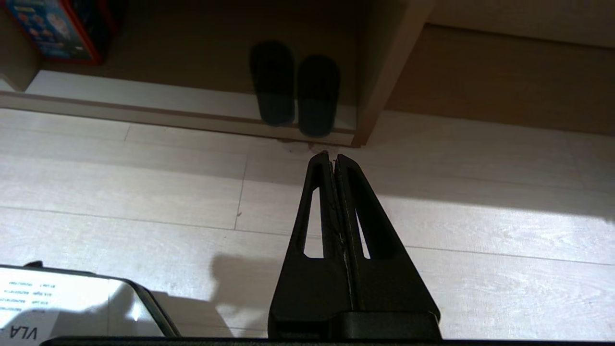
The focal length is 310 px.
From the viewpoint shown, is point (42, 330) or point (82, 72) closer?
point (42, 330)

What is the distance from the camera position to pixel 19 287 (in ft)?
1.258

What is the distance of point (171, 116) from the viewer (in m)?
0.745

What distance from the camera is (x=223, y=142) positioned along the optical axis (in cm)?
78.4

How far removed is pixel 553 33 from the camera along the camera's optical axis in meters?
1.030

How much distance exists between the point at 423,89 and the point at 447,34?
0.863 feet

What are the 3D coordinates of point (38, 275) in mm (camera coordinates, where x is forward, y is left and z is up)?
(390, 344, -129)

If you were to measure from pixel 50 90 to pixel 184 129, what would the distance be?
0.308 metres

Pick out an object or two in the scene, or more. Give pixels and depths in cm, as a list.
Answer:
- shoe shelf [192,104]: 73.4 cm
- floor [144,192]: 70.8 cm
- slippers [317,95]: 76.3 cm

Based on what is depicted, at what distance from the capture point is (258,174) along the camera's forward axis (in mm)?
756

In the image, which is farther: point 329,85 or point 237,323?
point 329,85

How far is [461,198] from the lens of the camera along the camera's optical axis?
0.778 meters

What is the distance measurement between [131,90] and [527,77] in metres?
1.148

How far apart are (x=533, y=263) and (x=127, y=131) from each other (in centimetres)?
103.4

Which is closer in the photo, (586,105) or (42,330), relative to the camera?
(42,330)

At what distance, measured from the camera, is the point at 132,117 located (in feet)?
2.497

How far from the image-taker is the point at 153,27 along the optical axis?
822mm

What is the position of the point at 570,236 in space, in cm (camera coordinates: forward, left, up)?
(76.5, -64.9, -15.4)
